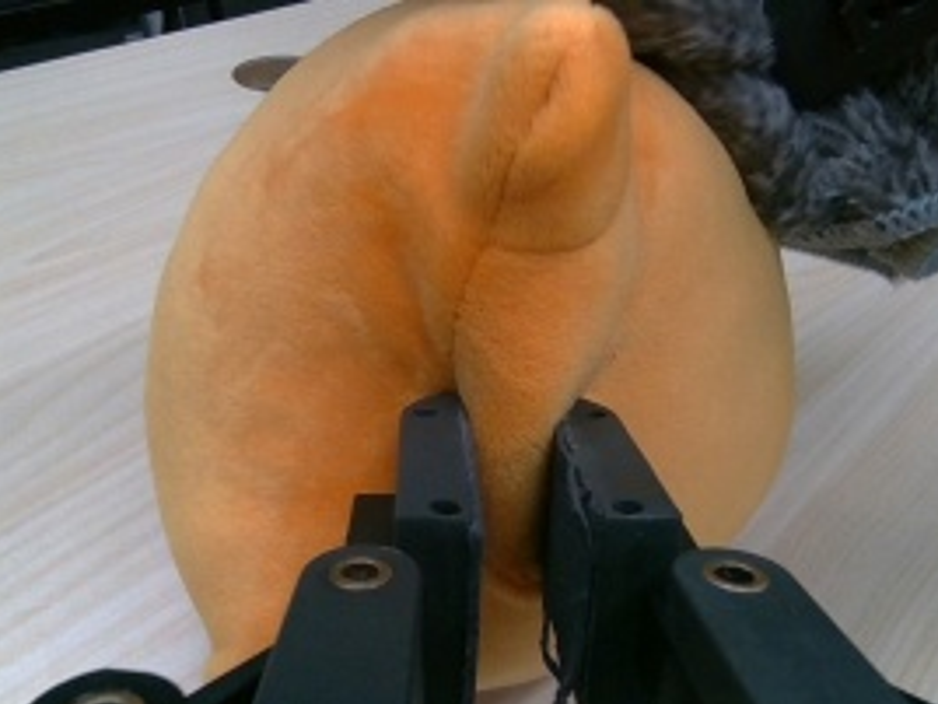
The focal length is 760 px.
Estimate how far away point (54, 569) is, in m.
0.184
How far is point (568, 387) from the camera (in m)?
0.094
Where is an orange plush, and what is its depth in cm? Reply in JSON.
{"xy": [477, 232], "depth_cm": 9.6}
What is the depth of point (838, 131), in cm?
12.1
